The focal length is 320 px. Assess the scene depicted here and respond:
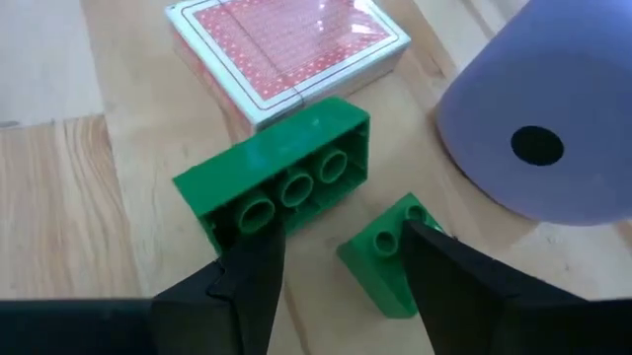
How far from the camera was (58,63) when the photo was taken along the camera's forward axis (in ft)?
0.343

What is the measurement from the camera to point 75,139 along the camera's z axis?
98mm

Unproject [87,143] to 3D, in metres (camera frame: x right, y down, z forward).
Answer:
(-0.072, -0.012, 0.099)

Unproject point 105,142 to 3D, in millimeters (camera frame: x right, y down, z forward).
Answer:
(-67, -12, 100)

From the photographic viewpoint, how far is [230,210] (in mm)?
89

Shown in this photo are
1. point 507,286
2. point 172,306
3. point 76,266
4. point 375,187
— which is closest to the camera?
point 172,306

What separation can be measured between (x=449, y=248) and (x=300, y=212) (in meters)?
0.047

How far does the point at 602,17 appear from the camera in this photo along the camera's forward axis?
93mm

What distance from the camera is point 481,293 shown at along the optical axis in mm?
64

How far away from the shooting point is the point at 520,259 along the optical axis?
0.121m

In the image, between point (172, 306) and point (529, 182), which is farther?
point (529, 182)

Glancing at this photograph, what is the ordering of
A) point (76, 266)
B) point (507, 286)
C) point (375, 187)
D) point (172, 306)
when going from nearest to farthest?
point (172, 306) → point (507, 286) → point (76, 266) → point (375, 187)

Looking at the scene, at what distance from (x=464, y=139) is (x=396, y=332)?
81 millimetres

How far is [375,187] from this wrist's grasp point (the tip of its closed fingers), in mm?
22

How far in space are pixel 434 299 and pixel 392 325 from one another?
0.089 feet

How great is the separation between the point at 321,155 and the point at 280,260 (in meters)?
0.034

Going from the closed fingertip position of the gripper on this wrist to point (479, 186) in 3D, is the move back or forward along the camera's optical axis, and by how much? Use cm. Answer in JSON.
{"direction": "forward", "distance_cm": 2.3}

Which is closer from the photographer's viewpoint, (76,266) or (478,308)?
(478,308)

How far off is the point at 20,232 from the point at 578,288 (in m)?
0.187

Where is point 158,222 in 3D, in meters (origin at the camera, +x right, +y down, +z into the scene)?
(-0.048, 0.013, 0.096)

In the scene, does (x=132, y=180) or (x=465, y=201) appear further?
(x=465, y=201)

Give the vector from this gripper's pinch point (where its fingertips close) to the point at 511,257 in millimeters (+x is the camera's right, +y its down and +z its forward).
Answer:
(63, 10, 11)

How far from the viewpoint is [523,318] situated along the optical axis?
5.3 centimetres

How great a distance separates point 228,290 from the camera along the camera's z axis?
6.1 centimetres

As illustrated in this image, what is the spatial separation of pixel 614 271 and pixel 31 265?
20.1cm

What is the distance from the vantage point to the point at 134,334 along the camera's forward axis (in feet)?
0.115

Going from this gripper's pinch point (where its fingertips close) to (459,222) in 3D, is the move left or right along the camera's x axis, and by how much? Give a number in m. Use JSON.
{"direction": "right", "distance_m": 0.044}
